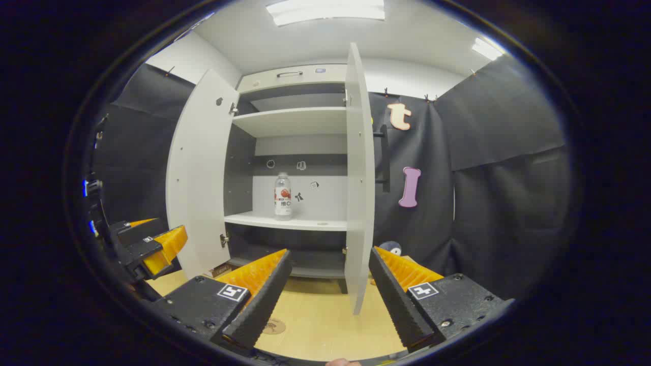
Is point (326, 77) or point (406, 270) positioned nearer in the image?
point (406, 270)

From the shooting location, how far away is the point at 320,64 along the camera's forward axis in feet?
1.820

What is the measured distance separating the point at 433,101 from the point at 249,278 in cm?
162.7

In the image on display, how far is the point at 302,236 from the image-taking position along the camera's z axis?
0.891 meters

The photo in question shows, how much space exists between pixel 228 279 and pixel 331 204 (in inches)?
29.78

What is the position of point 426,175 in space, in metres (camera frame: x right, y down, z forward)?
(0.720, -0.093, 1.008)

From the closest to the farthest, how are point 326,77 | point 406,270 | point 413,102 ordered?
point 406,270, point 326,77, point 413,102

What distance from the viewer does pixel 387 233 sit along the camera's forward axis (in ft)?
3.484

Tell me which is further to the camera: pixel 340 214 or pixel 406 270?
pixel 340 214

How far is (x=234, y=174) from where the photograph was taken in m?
0.638

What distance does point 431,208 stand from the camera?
1002 millimetres

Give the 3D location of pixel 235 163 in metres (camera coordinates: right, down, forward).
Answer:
(-0.405, -0.118, 0.646)

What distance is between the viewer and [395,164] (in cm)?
104.5

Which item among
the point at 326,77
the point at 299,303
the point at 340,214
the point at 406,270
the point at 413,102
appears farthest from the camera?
the point at 413,102

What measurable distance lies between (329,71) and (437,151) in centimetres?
96.6

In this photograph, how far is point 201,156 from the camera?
39.8 cm

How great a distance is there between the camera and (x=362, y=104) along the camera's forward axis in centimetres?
27.0

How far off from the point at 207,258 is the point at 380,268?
22.08 inches

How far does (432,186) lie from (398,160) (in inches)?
13.41

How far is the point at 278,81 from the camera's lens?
1.803 ft

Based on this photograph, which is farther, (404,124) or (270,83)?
(404,124)

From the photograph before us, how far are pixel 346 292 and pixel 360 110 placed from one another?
0.695 m

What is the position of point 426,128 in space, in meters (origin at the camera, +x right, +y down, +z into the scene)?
(0.778, -0.516, 1.012)
